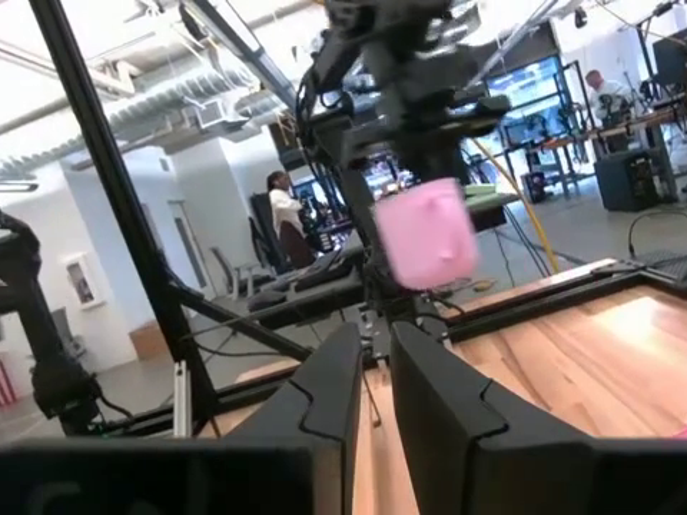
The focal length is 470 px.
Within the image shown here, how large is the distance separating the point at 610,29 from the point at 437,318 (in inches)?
218.03

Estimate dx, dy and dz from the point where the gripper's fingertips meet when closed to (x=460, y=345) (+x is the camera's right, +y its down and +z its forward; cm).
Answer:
(17.3, 11.9, 61.9)

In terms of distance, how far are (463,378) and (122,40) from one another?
4.632 meters

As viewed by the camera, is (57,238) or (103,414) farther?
(57,238)

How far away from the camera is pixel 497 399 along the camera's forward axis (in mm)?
69

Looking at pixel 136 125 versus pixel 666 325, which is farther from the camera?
pixel 136 125

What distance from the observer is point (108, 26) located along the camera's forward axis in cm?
369.8

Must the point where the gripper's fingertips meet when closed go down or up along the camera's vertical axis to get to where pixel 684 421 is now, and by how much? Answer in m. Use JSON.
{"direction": "down", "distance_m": 0.123}

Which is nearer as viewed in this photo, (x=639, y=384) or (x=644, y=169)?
(x=639, y=384)

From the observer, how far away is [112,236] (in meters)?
5.185

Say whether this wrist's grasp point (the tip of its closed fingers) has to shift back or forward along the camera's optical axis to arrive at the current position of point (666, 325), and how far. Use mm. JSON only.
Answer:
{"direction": "forward", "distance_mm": 462}

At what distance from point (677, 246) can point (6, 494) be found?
3.981m

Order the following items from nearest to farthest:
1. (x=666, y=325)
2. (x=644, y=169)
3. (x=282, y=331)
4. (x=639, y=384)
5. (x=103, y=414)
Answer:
1. (x=639, y=384)
2. (x=666, y=325)
3. (x=103, y=414)
4. (x=282, y=331)
5. (x=644, y=169)

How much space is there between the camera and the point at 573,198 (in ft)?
17.609

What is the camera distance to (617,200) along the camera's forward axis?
4673mm

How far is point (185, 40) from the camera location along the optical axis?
4.244 meters

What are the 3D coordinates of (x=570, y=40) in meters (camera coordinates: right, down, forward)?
(2.473, -2.366, 5.069)

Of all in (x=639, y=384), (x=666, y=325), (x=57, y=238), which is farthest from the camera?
(x=57, y=238)

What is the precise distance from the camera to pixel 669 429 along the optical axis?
1.303 ft

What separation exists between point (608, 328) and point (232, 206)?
210.65 inches

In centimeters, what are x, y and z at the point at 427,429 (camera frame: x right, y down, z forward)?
(1.4, 3.0, 8.0)

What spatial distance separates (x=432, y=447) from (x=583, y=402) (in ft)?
1.559

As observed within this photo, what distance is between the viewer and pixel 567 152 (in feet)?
17.123

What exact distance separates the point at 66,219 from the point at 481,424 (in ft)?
19.347

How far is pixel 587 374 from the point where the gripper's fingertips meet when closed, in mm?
505

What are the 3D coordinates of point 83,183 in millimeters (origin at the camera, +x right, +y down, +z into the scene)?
(-2918, -827, 5135)

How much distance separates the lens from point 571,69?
5.109m
